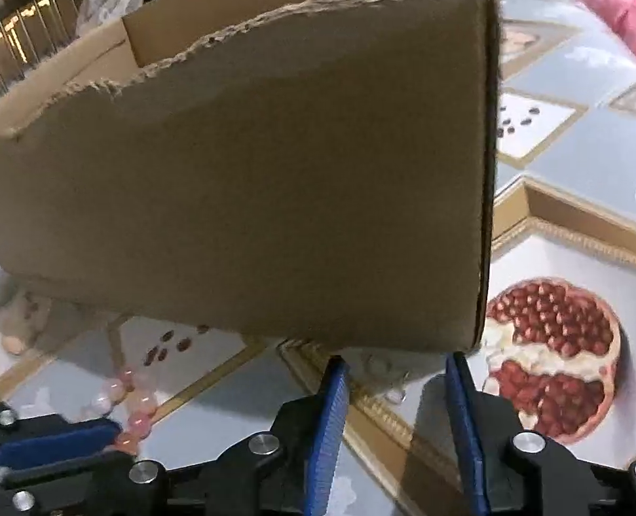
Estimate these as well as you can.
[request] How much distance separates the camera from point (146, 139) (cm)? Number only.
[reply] 8.6
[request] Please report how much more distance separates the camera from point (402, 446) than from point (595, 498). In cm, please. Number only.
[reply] 5.9
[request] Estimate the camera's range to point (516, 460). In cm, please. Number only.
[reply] 6.6
